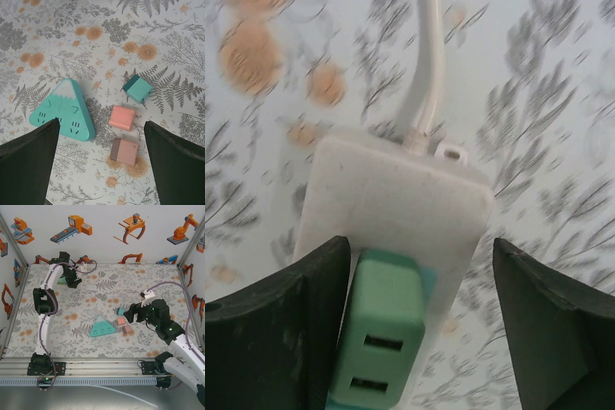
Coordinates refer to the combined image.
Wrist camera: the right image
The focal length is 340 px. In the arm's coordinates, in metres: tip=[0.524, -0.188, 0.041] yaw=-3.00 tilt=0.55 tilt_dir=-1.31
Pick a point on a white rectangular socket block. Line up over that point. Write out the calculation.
White rectangular socket block: at (396, 205)
Going straight down, the gripper lands at: (420, 243)
Gap right in the picture ≈ -0.010 m
Gap up in the picture ≈ 0.019 m
Picture right, in the arm's axes = (cos(yaw), sin(yaw)) = (cos(-3.00), sin(-3.00)) = (-0.990, -0.141)
Picture up, in the arm's axes = (-sin(yaw), cos(yaw)) = (0.141, -0.990)
Move = gap right × picture right + gap up × picture up = -0.010 × (-0.990, -0.141) + 0.019 × (0.141, -0.990) = (0.013, -0.017) m
Target = tip + move = (0.524, -0.188) + (0.013, -0.017) = (0.537, -0.205) m
Length of the move = √(0.013² + (-0.017)²) = 0.021 m
Lined up before the move (within 0.02 m)? 0.021 ≥ 0.02, so no
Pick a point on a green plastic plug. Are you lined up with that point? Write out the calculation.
Green plastic plug: at (378, 327)
Going straight down, the gripper lands at: (420, 243)
Gap right in the picture ≈ -0.010 m
Gap up in the picture ≈ -0.010 m
Picture right, in the arm's axes = (cos(yaw), sin(yaw)) = (cos(-3.00), sin(-3.00)) = (-0.990, -0.141)
Picture up, in the arm's axes = (-sin(yaw), cos(yaw)) = (0.141, -0.990)
Move = gap right × picture right + gap up × picture up = -0.010 × (-0.990, -0.141) + (-0.010) × (0.141, -0.990) = (0.008, 0.011) m
Target = tip + move = (0.524, -0.188) + (0.008, 0.011) = (0.532, -0.177) m
Length of the move = √(0.008² + 0.011²) = 0.014 m
Lined up (within 0.02 m)? 0.014 < 0.02, so yes
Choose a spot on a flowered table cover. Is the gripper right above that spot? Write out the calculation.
Flowered table cover: at (578, 95)
Going straight down, the gripper lands at: (420, 243)
Gap right in the picture ≈ 0.069 m
Gap up in the picture ≈ 0.061 m
Picture right, in the arm's axes = (cos(yaw), sin(yaw)) = (cos(-3.00), sin(-3.00)) = (-0.990, -0.141)
Picture up, in the arm's axes = (-sin(yaw), cos(yaw)) = (0.141, -0.990)
Move = gap right × picture right + gap up × picture up = 0.069 × (-0.990, -0.141) + 0.061 × (0.141, -0.990) = (-0.060, -0.070) m
Target = tip + move = (0.524, -0.188) + (-0.060, -0.070) = (0.464, -0.258) m
Length of the move = √((-0.060)² + (-0.070)²) = 0.092 m
Lined up (within 0.02 m)? 0.092 ≥ 0.02, so no
